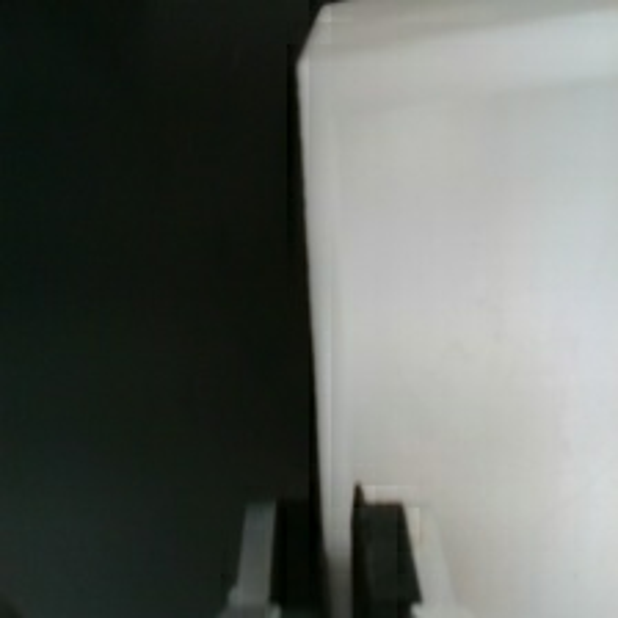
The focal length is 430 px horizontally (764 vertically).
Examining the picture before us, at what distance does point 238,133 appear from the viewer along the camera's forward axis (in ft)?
0.61

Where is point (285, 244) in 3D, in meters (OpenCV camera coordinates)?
(-0.012, -0.015, 0.188)

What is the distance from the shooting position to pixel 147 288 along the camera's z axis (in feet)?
0.65

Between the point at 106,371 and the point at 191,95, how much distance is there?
0.08 meters

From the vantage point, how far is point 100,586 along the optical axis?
0.22 meters

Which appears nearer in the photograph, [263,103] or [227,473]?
[263,103]

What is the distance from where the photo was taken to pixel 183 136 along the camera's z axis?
0.19 m

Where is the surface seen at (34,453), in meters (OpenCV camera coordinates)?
(-0.137, 0.041, 0.215)

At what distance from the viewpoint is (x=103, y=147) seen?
0.19 m

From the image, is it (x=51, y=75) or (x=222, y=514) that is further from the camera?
(x=222, y=514)

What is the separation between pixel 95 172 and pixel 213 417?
8.1 cm

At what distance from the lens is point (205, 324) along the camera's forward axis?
0.657 ft

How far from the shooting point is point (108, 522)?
0.715 ft

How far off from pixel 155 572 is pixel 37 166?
0.398 ft

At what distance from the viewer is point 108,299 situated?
0.659 feet

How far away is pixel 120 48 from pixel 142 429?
98 millimetres

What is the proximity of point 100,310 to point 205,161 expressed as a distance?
64 millimetres

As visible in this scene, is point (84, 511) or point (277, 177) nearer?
point (277, 177)

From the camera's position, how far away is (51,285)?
0.661ft

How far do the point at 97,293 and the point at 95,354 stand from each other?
0.056 feet

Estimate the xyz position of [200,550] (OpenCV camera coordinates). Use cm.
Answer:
(-5.6, 6.9, 21.8)
